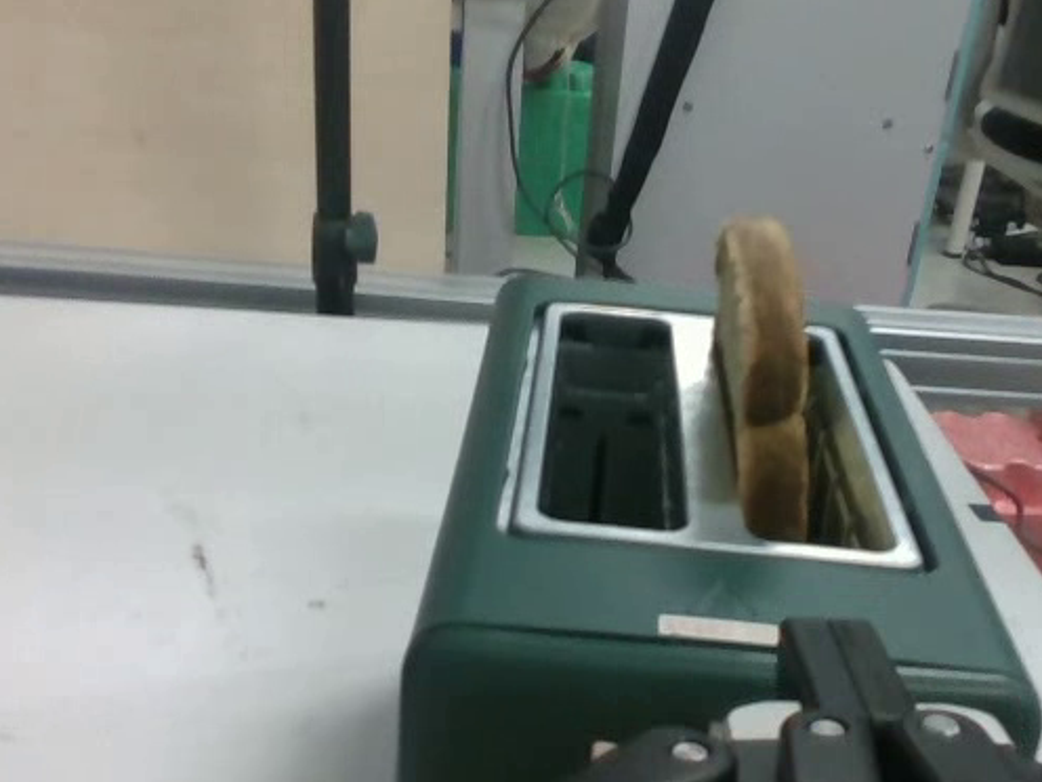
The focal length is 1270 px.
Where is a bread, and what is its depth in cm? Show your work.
Location: (763, 377)
Endpoints: (753, 220), (774, 539)
Size in the image = sqrt((774 - 753)^2 + (539 - 220)^2) = 320 px
True size: about 7.5 cm
Distance from the camera = focal length * true size / size in the image = 1270 * 7.5 / 320 = 29.8 cm
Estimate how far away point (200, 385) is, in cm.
63.8
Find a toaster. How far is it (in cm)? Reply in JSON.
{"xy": [578, 673], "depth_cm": 22.6}
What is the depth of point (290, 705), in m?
0.425
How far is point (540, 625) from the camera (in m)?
0.232
